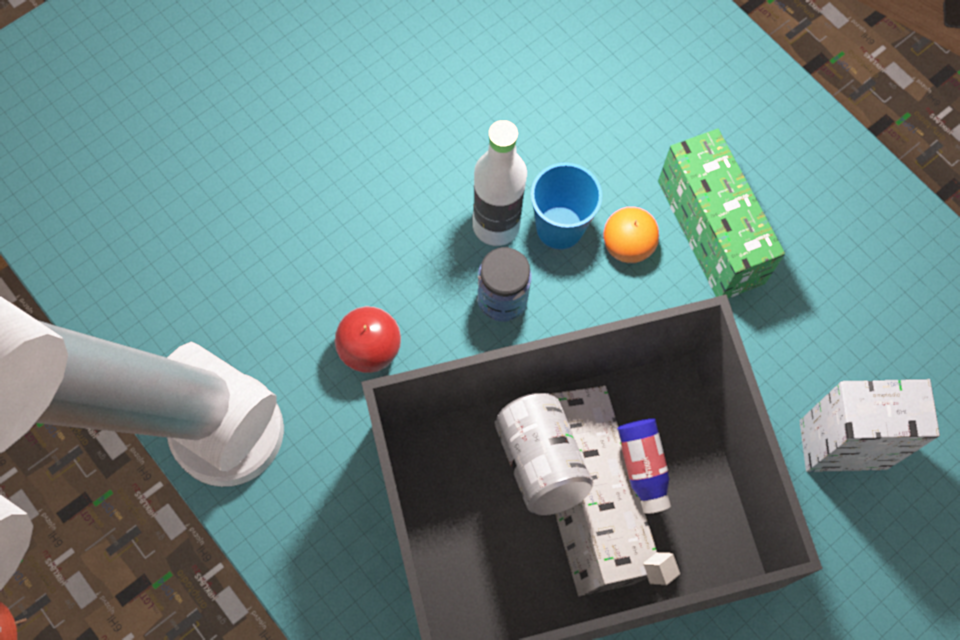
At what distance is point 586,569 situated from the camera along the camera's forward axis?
1.251 meters

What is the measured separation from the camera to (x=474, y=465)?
1.346 metres

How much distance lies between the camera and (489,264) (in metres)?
1.332

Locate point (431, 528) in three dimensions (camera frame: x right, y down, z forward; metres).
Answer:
(-0.055, 0.238, 1.320)

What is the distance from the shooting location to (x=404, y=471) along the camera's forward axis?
1.342 metres

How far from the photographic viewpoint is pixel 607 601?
4.252 feet

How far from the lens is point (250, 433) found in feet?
4.099

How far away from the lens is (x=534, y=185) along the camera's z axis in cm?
136.8

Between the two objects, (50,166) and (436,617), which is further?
(50,166)

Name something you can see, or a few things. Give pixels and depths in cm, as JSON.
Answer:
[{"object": "jar", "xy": [504, 284], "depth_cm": 132.4}]

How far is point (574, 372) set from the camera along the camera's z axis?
1344mm

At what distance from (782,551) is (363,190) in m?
0.666

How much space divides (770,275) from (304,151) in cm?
60.5

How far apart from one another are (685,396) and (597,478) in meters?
0.183

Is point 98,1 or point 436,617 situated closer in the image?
point 436,617

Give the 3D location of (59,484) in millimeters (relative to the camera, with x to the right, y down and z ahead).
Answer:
(-818, 320, 2256)

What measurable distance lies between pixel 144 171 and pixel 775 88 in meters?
0.826

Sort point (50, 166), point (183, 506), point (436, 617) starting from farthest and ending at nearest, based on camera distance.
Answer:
point (183, 506) → point (50, 166) → point (436, 617)
